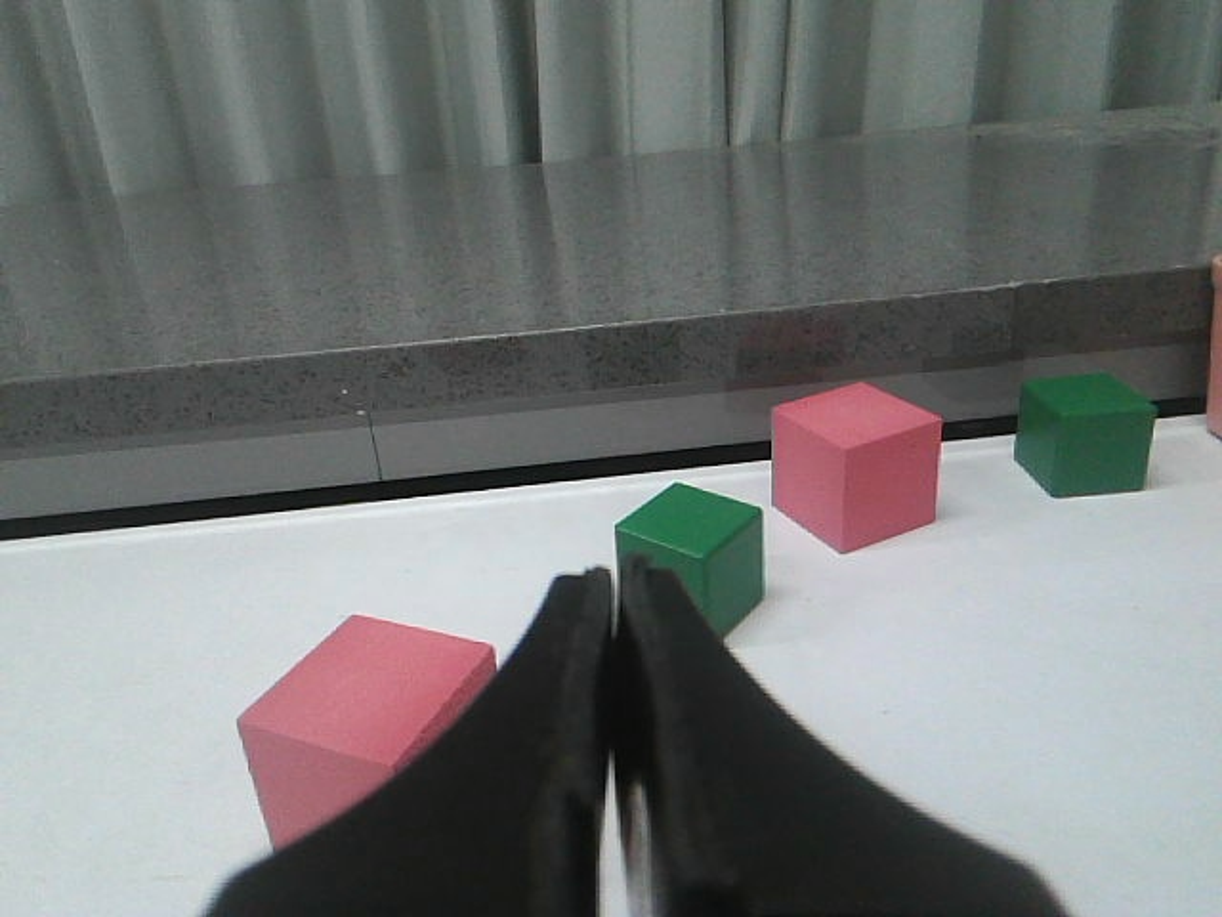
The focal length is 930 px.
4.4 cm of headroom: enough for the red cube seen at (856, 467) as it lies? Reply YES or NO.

NO.

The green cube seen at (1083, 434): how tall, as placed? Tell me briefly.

I'd say 4.9 cm.

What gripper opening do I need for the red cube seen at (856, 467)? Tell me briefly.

It's about 8.2 cm across.

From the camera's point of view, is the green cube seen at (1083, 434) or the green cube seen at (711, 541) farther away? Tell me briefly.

The farther one is the green cube seen at (1083, 434).

